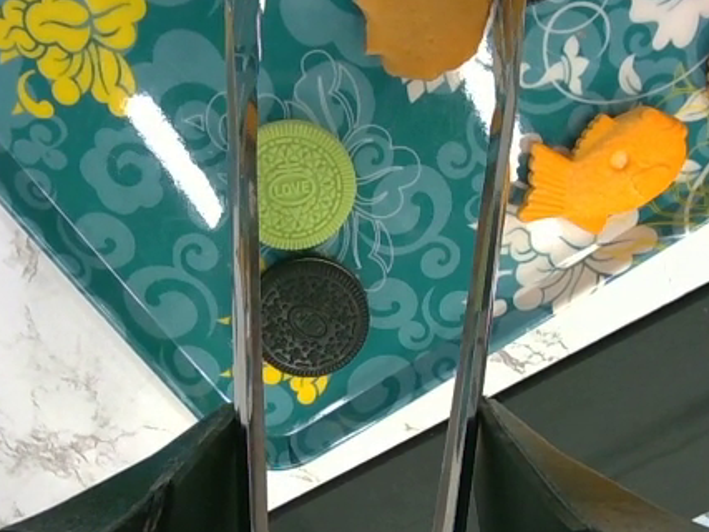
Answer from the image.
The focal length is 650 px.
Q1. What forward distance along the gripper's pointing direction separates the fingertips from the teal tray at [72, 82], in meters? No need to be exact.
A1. 0.12 meters more.

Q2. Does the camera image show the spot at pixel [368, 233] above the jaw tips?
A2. Yes.

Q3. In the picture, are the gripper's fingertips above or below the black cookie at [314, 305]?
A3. In the picture, the gripper's fingertips are below the black cookie at [314, 305].

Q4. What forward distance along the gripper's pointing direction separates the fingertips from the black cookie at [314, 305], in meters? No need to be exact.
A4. 0.08 meters more.

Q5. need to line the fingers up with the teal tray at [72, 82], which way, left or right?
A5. Hmm, left.

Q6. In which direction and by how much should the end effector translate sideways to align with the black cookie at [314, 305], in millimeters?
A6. Just about 16 millimeters left.

